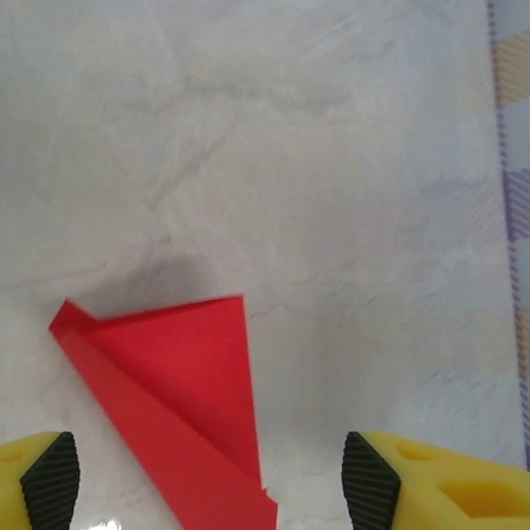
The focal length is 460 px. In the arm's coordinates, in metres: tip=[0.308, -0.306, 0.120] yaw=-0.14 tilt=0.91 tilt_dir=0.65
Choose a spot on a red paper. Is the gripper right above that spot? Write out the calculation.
Red paper: at (167, 372)
Spot straight below the gripper: (23, 407)
Error right in the image ≈ 0.047 m
Error up in the image ≈ 0.012 m
Image right, in the arm's axes = (cos(yaw), sin(yaw)) = (cos(-0.14), sin(-0.14)) = (0.990, -0.140)
Image up, in the arm's axes = (-sin(yaw), cos(yaw)) = (0.140, 0.990)
Move = error right × image right + error up × image up = 0.047 × (0.990, -0.140) + 0.012 × (0.140, 0.990) = (0.048, 0.005) m
Target = tip + move = (0.308, -0.306) + (0.048, 0.005) = (0.356, -0.301) m
Distance to move = √(0.048² + 0.005²) = 0.048 m
Lined up (within 0.02 m)? 0.048 ≥ 0.02, so no
